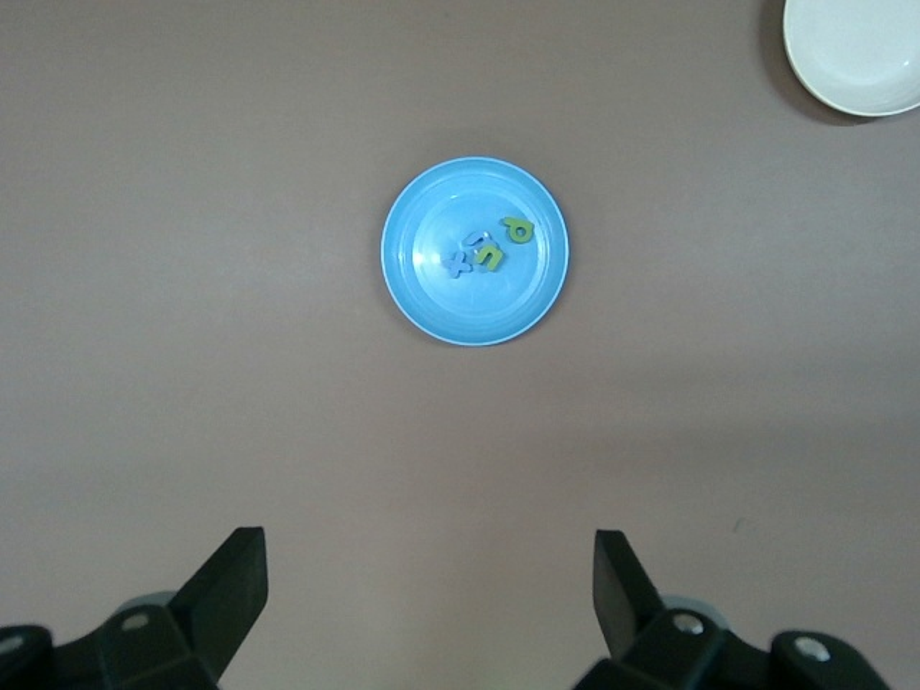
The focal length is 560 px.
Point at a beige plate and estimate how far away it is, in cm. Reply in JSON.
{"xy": [860, 51], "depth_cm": 58.1}
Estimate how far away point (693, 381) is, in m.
0.62
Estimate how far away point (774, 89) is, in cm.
59.5
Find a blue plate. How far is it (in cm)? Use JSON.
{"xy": [433, 288], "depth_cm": 61.2}
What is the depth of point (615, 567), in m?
0.13
